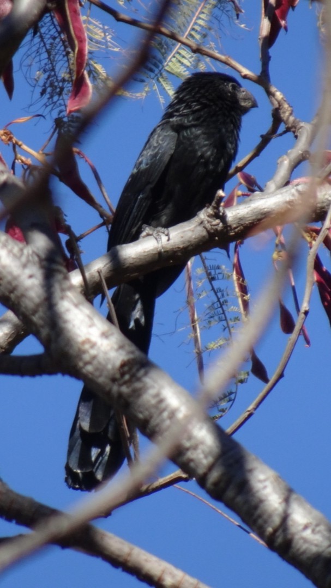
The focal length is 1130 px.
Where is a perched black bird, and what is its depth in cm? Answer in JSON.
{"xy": [160, 202], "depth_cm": 80.3}
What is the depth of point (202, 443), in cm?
42.6
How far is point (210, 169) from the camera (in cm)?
80.3
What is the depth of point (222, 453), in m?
0.42
